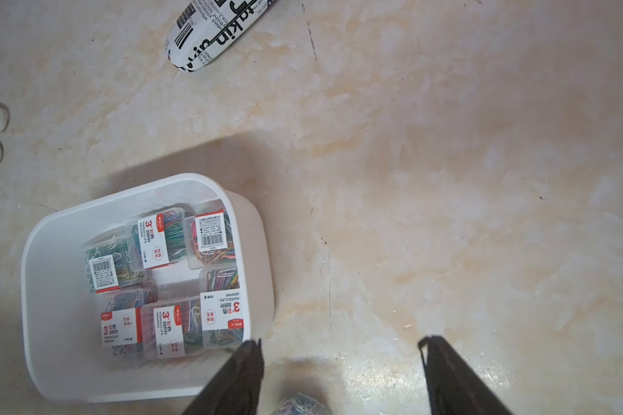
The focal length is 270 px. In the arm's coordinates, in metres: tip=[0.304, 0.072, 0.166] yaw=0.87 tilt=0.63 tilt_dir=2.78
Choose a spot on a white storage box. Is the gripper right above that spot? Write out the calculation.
White storage box: pixel (75, 374)
Going straight down, the gripper lands at: (383, 290)
Gap right in the picture ≈ -0.312 m
Gap up in the picture ≈ -0.086 m
Picture right, in the arm's axes = (cos(yaw), sin(yaw)) = (cos(0.87), sin(0.87)) = (0.645, 0.764)
Picture up, in the arm's axes = (-sin(yaw), cos(yaw)) = (-0.764, 0.645)
Move = gap right * picture right + gap up * picture up = -0.312 * (0.645, 0.764) + (-0.086) * (-0.764, 0.645) = (-0.136, -0.294) m
Target = tip + move = (0.304, 0.072) + (-0.136, -0.294) = (0.168, -0.222) m
Distance to move = sqrt((-0.136)^2 + (-0.294)^2) = 0.324 m
Lined up (within 0.02 m)? 0.324 >= 0.02, so no
